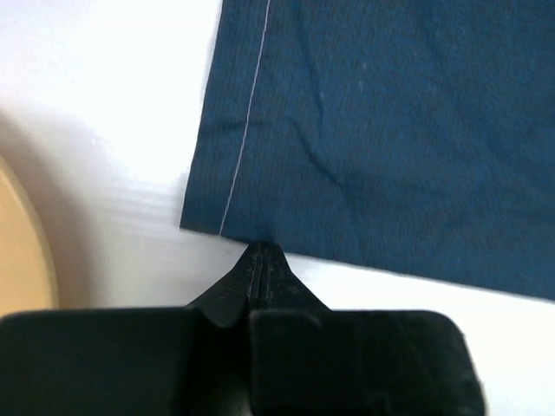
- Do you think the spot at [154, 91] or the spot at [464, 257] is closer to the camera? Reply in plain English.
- In this photo, of the spot at [154, 91] and the spot at [464, 257], the one closer to the camera is the spot at [154, 91].
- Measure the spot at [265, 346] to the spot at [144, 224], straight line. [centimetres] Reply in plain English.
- distance from the spot at [265, 346] to the spot at [144, 224] is roughly 13.6 cm
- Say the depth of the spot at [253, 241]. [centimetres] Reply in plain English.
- From the lens, the spot at [253, 241] is about 15.9 cm away.
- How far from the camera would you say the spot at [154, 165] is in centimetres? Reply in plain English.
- The spot at [154, 165] appears at a camera distance of 15.2 cm.
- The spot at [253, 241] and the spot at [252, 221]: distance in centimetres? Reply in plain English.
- Measured point to point, the spot at [253, 241] and the spot at [252, 221] are 0.9 cm apart.
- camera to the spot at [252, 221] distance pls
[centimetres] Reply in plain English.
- The distance from the camera to the spot at [252, 221] is 15.7 cm.
